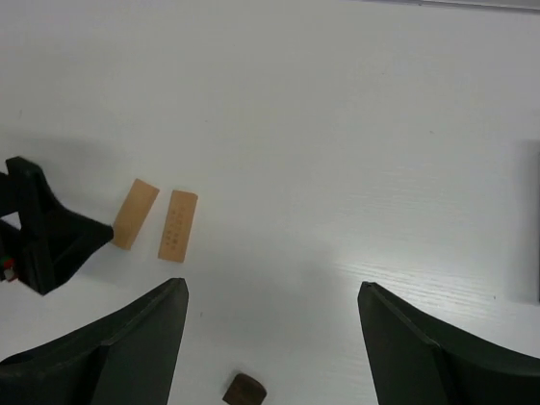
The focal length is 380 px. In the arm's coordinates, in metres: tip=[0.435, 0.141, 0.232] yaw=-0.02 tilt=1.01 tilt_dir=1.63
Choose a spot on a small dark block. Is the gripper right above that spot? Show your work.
Small dark block: at (244, 394)
Spot straight below the gripper: (303, 292)
Offset right in the image ≈ -0.058 m
Offset up in the image ≈ -0.099 m
Image right, in the arm's axes = (cos(yaw), sin(yaw)) = (cos(-0.02), sin(-0.02)) = (1.000, -0.020)
Image up, in the arm's axes = (-sin(yaw), cos(yaw)) = (0.020, 1.000)
Move = offset right · image right + offset up · image up = -0.058 · (1.000, -0.020) + (-0.099) · (0.020, 1.000) = (-0.060, -0.098) m
Goal = tip + move = (0.435, 0.141) + (-0.060, -0.098) = (0.375, 0.043) m
Length of the move = √((-0.060)² + (-0.098)²) = 0.115 m
Lined up (within 0.02 m)? 0.115 ≥ 0.02, so no
